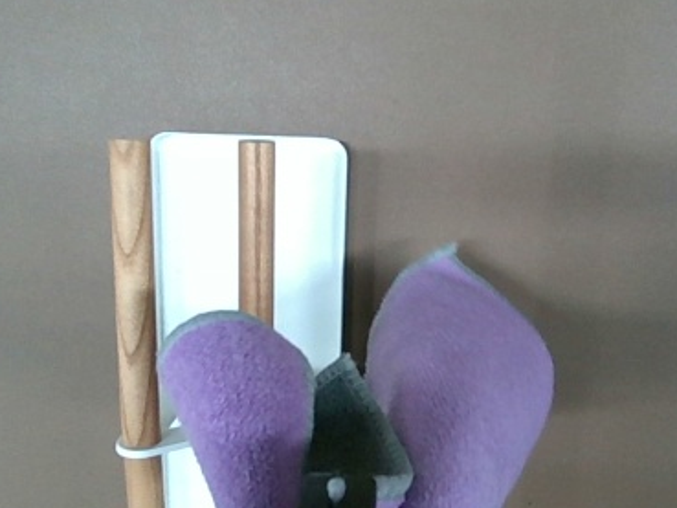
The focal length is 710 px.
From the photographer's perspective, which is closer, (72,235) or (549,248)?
(549,248)

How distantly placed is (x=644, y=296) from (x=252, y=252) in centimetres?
21.9

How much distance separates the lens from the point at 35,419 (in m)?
0.430

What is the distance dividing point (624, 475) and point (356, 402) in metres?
0.263

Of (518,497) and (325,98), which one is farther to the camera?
(518,497)

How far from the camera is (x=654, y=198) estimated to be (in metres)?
0.366

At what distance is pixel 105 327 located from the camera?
41.5 centimetres

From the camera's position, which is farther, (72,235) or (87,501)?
(87,501)

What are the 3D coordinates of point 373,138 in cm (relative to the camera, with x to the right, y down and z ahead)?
(1.9, -6.1, 37.8)

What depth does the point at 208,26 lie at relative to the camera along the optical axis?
379 millimetres

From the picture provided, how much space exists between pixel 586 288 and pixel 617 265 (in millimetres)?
21

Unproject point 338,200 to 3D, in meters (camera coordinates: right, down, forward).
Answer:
(0.000, -0.028, 0.380)

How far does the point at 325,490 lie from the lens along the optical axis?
0.151 meters

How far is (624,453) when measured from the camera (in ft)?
1.281

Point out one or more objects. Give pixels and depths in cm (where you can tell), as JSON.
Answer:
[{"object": "wire bracket", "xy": [145, 450]}, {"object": "outer rod", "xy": [131, 343], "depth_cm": 27.2}]

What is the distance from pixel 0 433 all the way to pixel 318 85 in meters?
0.281

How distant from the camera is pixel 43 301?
417 mm

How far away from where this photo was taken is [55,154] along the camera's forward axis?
401 millimetres
